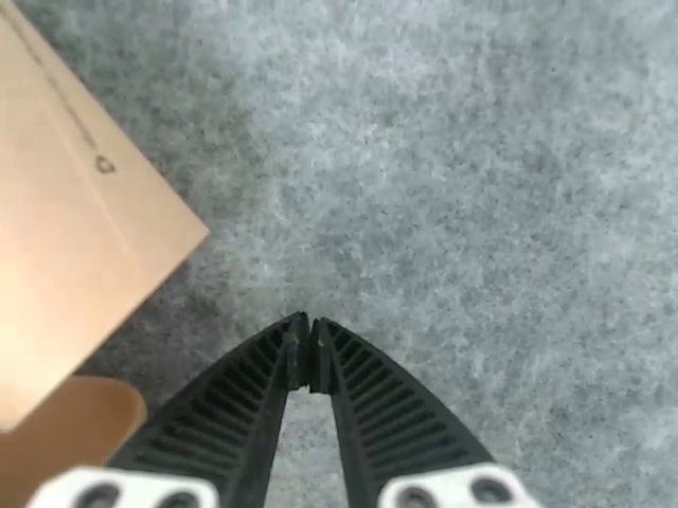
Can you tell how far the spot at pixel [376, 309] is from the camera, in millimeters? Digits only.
127
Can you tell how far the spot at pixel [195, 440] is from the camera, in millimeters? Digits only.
83
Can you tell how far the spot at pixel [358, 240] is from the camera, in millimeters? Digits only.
126
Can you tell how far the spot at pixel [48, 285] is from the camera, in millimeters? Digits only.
71
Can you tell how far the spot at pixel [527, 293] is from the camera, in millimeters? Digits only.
131
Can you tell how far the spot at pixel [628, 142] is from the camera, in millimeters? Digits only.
130
